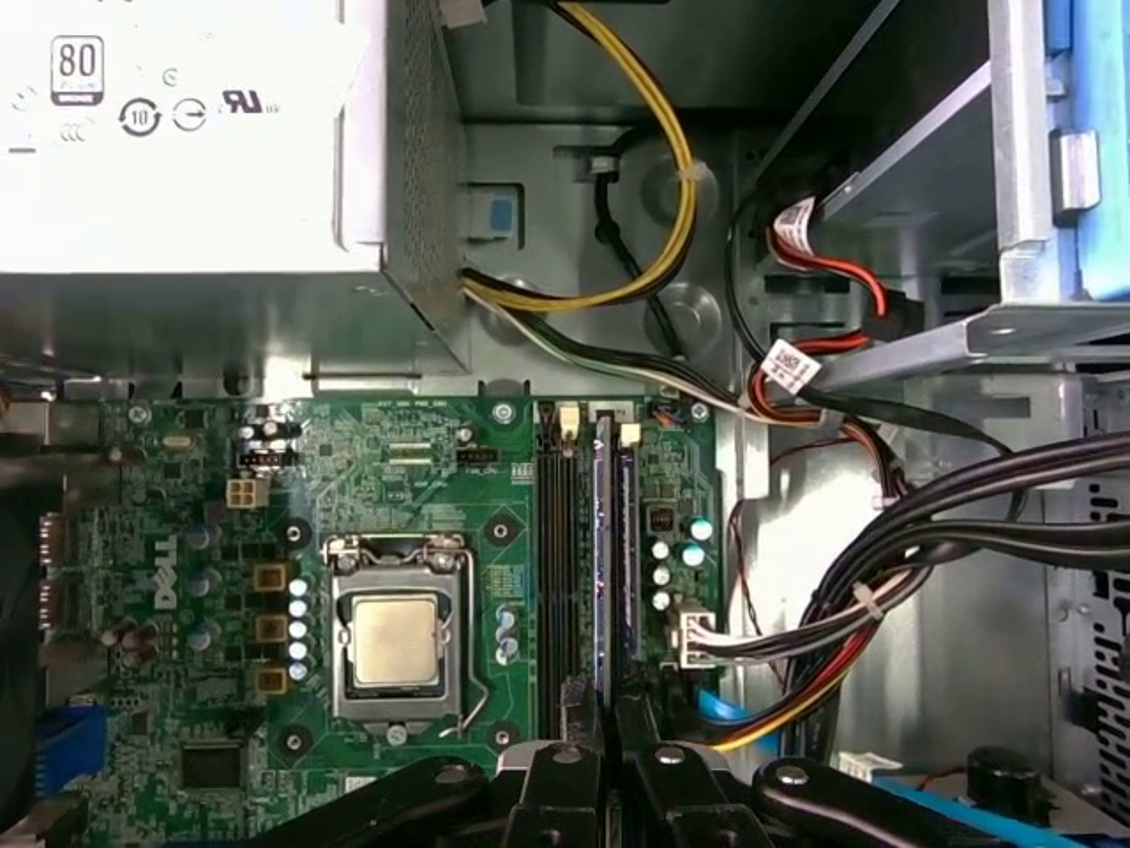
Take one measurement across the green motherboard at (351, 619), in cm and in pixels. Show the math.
Real size ≈ 21.7 cm
Edge pixels: (63, 625), (669, 614)
Size in pixels = √((669 - 63)² + (625 - 614)²) = 606 px
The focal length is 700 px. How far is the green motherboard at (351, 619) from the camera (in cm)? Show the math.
Distance from the camera = focal length × real size / size in pixels = 700 × 21.7 / 606 = 25.1 cm
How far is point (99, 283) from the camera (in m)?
0.123
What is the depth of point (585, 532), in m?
0.254
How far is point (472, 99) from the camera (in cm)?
25.8
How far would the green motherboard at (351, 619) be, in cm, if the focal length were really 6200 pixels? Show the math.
Distance from the camera = focal length × real size / size in pixels = 6200 × 21.7 / 606 = 222.0 cm
